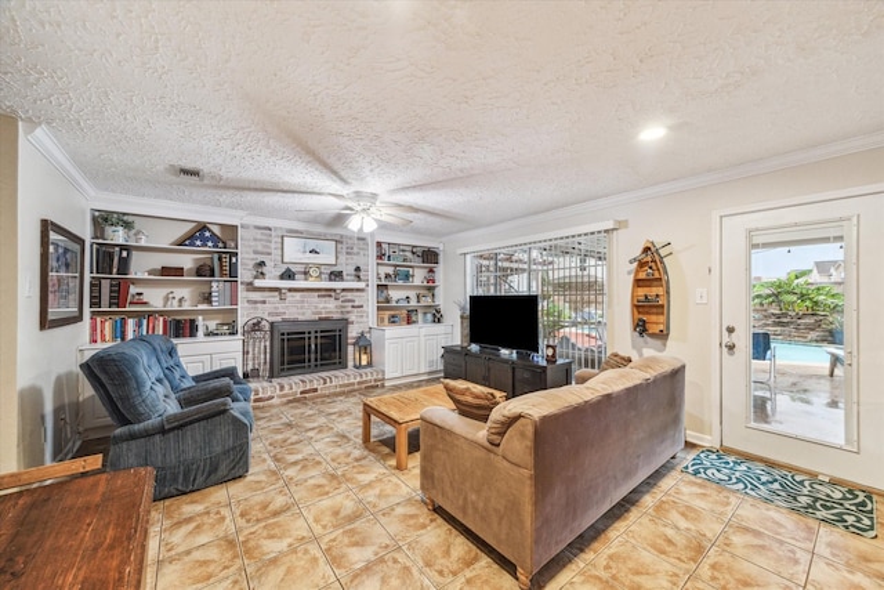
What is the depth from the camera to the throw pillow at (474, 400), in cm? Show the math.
Opposite edges: (442, 380), (506, 400)
Real size parallel to the image plane ≈ 37.7 cm
Apparent size = √((506 − 442)² + (400 − 380)²) = 67 px
Focal length ≈ 360 px
Depth = focal length × real size ÷ apparent size = 360 × 37.7 ÷ 67 = 202.6 cm
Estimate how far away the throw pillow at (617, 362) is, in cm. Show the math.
Opposite edges: (600, 366), (632, 360)
Real size parallel to the image plane ≈ 26.4 cm
Apparent size = √((632 − 600)² + (366 − 360)²) = 33 px
Depth = focal length × real size ÷ apparent size = 360 × 26.4 ÷ 33 = 288.0 cm
